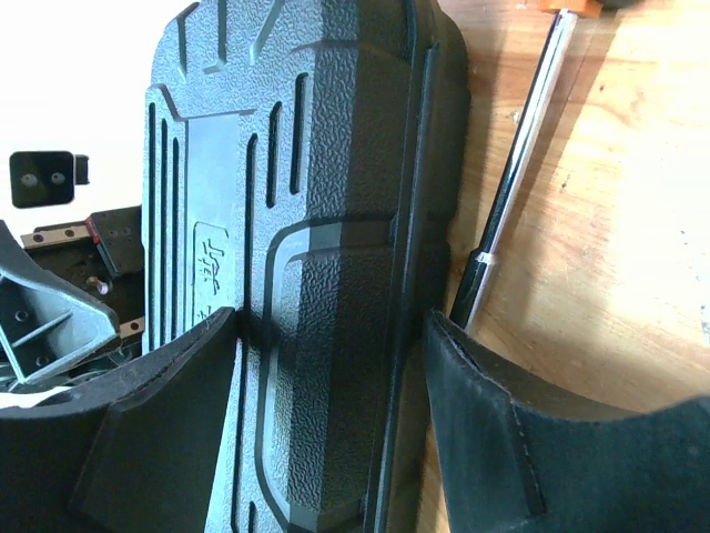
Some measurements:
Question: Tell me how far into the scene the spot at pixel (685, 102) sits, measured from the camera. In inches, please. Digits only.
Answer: 3.7

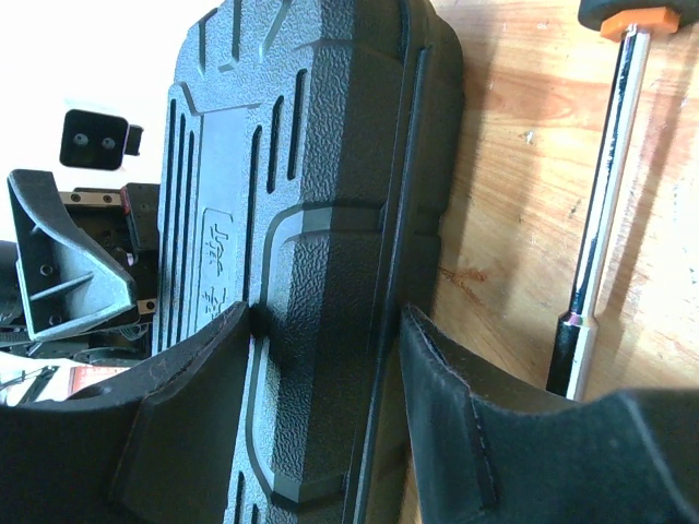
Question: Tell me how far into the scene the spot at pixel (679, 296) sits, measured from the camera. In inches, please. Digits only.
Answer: 3.7

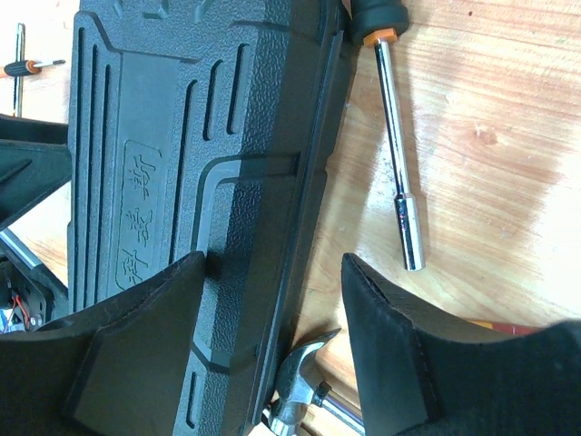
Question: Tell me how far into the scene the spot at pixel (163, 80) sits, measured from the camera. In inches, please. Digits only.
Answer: 5.9

